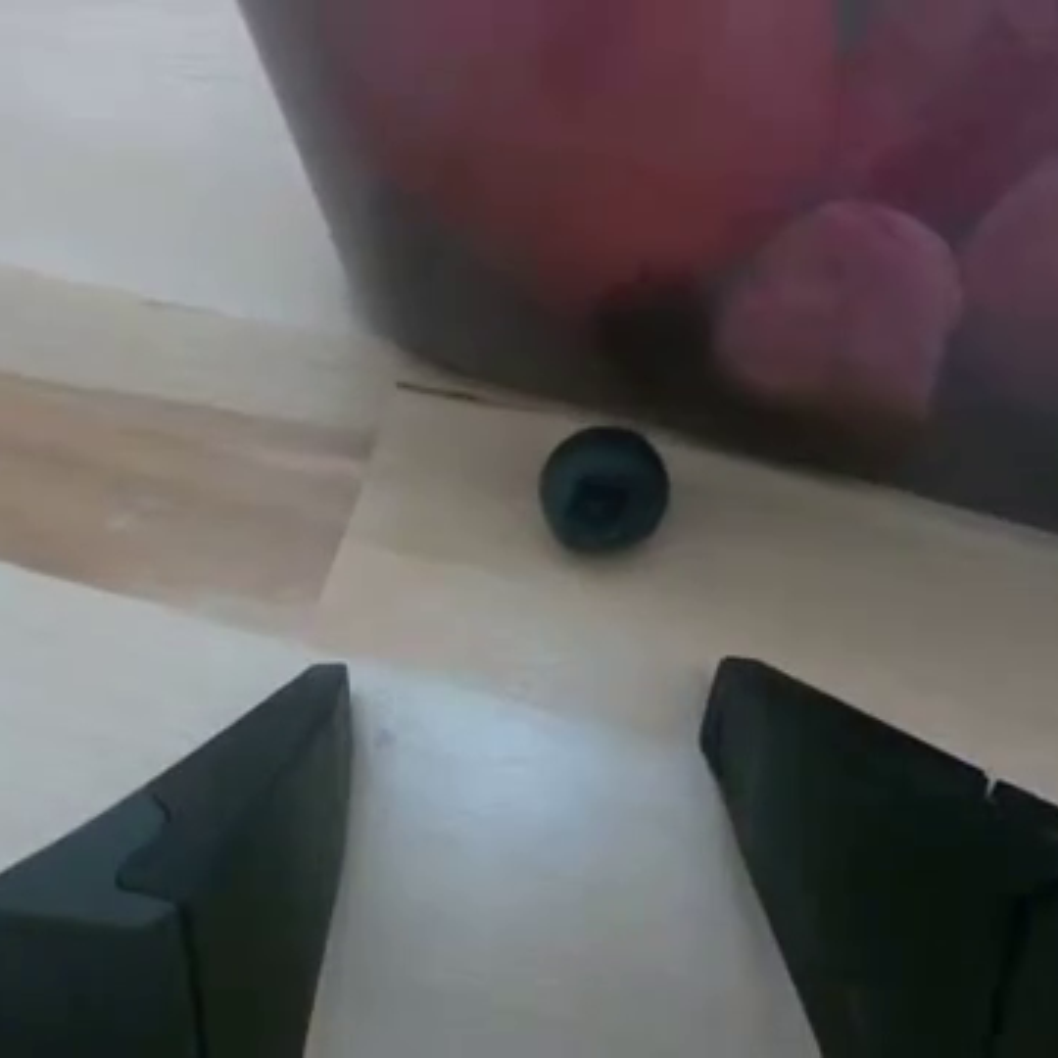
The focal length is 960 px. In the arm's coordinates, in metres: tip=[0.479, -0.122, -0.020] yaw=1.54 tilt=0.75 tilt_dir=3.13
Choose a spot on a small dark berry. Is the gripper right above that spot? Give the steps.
Small dark berry: at (601, 483)
Spot straight below the gripper: (538, 694)
Gap right in the image ≈ 0.007 m
Gap up in the image ≈ 0.022 m
Image right, in the arm's axes = (cos(yaw), sin(yaw)) = (cos(1.54), sin(1.54)) = (0.031, 1.000)
Image up, in the arm's axes = (-sin(yaw), cos(yaw)) = (-1.000, 0.031)
Move = gap right × image right + gap up × image up = 0.007 × (0.031, 1.000) + 0.022 × (-1.000, 0.031) = (-0.022, 0.008) m
Goal = tip + move = (0.479, -0.122) + (-0.022, 0.008) = (0.457, -0.114) m
Distance to move = √((-0.022)² + 0.008²) = 0.023 m
Lined up (within 0.02 m)? 0.023 ≥ 0.02, so no
